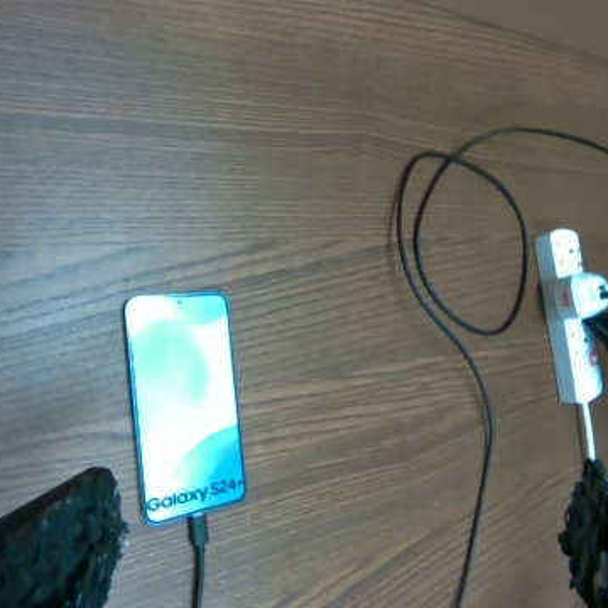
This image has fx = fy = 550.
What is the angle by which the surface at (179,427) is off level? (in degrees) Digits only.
1
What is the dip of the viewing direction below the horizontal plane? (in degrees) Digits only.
60
